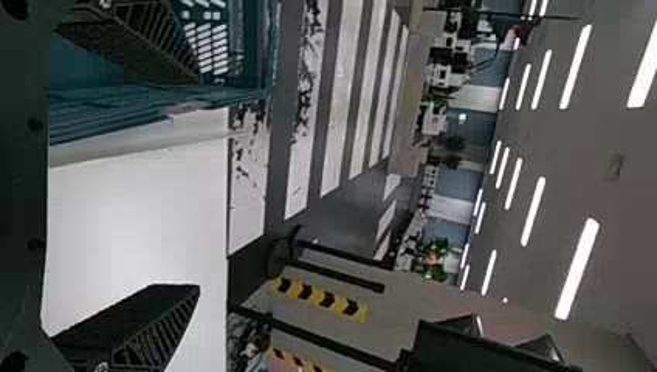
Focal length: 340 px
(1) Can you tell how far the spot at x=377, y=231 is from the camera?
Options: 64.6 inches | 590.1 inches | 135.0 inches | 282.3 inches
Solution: 282.3 inches
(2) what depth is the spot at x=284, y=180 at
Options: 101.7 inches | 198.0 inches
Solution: 101.7 inches
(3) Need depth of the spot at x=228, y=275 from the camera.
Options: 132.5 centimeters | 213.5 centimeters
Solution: 213.5 centimeters
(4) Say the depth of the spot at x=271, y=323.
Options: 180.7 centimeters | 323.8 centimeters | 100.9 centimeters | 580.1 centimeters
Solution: 180.7 centimeters
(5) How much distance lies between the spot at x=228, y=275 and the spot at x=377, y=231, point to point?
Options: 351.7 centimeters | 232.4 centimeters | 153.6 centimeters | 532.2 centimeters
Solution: 532.2 centimeters
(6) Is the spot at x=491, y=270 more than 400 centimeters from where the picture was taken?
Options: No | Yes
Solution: Yes
